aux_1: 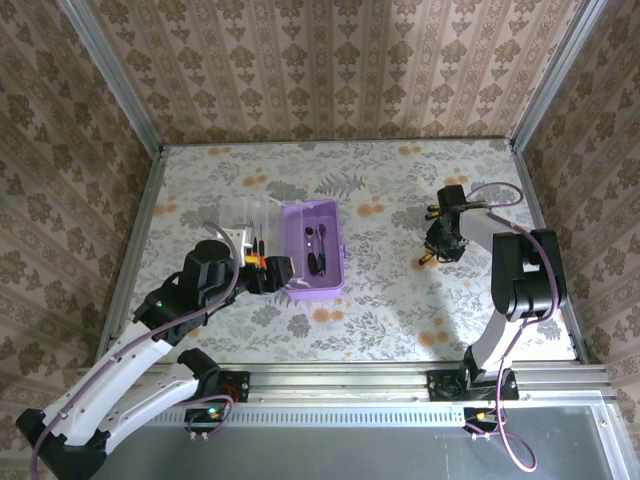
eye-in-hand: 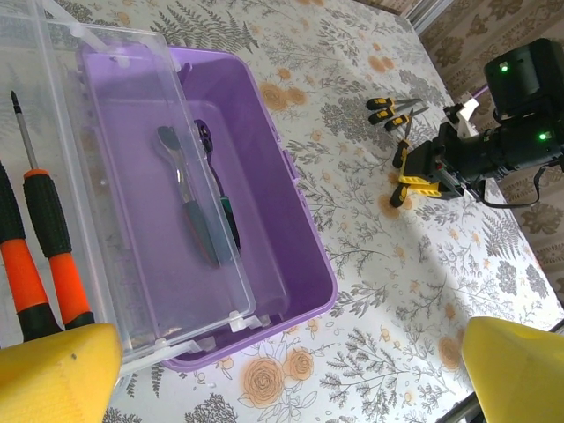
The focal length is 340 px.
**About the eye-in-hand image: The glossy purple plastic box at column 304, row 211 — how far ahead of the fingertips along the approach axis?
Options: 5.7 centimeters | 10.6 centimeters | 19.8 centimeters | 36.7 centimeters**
19.8 centimeters

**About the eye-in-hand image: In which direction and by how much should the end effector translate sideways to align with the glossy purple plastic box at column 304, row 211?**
Right: 1.4 centimeters

